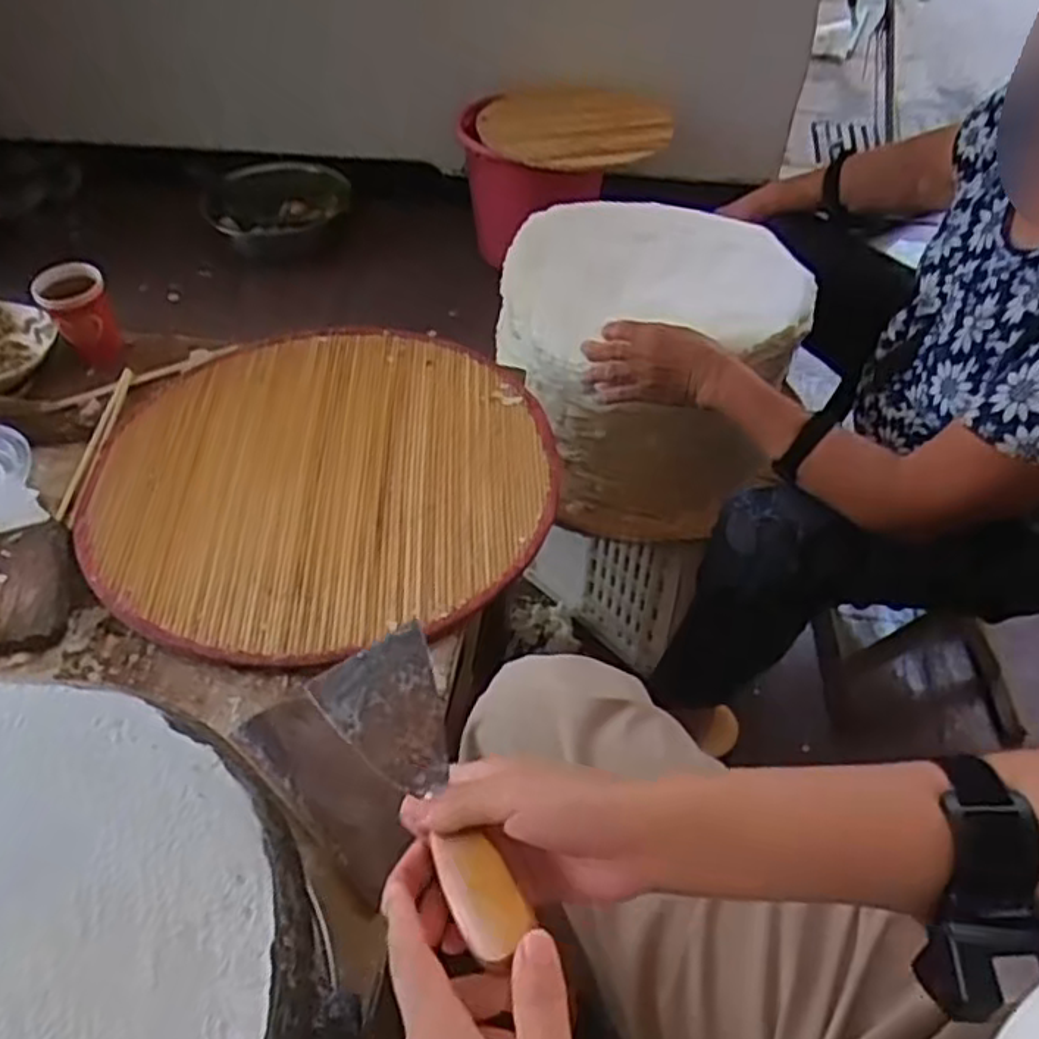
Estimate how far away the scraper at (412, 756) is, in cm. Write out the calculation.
Opposite edges: (356, 653), (523, 938)
True size ≈ 15.9 cm
Apparent size = √((523 - 356)² + (938 - 653)²) = 330 px
Focal length ≈ 870 px
Depth = focal length × true size / apparent size = 870 × 15.9 / 330 = 41.9 cm
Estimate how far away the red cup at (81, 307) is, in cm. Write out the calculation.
Opposite edges: (45, 268), (116, 358)
True size ≈ 12.5 cm
Apparent size = √((116 - 45)² + (358 - 268)²) = 115 px
Depth = focal length × true size / apparent size = 870 × 12.5 / 115 = 94.6 cm
